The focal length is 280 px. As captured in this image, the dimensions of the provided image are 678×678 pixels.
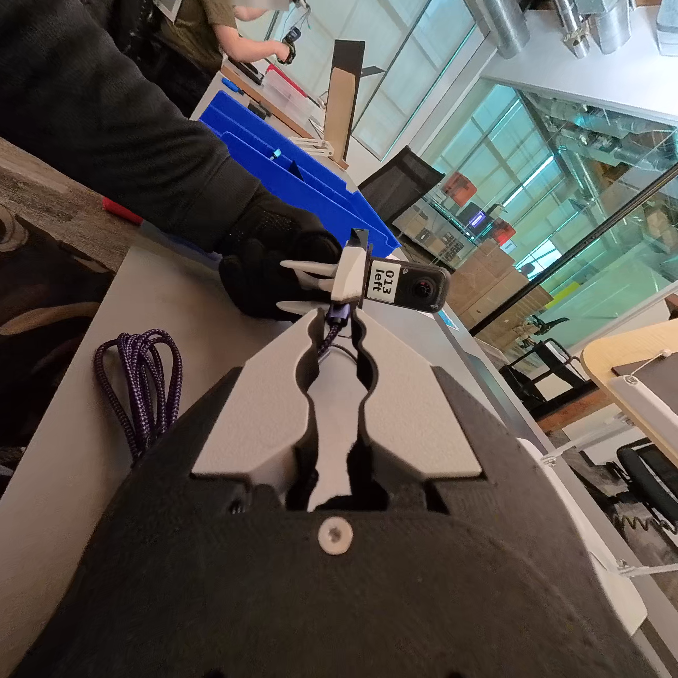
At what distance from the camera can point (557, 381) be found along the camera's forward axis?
3.54 metres

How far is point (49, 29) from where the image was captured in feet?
0.58

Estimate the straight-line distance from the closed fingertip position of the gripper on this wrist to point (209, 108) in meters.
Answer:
0.44

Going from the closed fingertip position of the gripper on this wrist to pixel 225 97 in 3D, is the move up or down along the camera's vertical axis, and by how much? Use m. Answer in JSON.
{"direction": "up", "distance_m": 0.333}

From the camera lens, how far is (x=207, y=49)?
150.8 cm

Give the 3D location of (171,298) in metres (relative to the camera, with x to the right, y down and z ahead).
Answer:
(-0.140, -0.034, 0.237)

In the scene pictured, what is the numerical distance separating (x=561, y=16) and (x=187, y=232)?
14.824ft

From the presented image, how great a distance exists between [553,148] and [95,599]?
22.728 ft

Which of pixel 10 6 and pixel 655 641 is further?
pixel 655 641

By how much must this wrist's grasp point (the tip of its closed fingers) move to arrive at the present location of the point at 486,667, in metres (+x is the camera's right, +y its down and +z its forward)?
(0.019, 0.058, -0.116)

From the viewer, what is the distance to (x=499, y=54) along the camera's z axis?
3898 millimetres

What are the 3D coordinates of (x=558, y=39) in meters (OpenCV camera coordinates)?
(2.508, -3.426, 3.257)

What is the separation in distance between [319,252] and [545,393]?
4.31 m

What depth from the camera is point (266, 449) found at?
0.221ft

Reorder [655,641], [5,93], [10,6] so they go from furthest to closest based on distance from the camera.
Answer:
[655,641], [5,93], [10,6]

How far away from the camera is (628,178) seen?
3.39 m

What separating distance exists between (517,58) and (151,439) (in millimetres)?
5582

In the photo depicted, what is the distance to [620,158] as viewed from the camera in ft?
12.64

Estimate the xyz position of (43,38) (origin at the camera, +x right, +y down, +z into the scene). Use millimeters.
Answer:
(-182, -186, 176)

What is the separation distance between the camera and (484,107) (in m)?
4.48

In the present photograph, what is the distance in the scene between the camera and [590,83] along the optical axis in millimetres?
2851

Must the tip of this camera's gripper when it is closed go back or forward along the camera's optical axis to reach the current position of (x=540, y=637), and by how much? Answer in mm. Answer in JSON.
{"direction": "back", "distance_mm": 113}

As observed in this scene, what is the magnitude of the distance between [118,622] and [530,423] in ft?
2.35

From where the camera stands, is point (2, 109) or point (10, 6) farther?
point (2, 109)

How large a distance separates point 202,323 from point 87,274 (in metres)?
0.13

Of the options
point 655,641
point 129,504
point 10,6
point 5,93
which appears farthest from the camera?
point 655,641
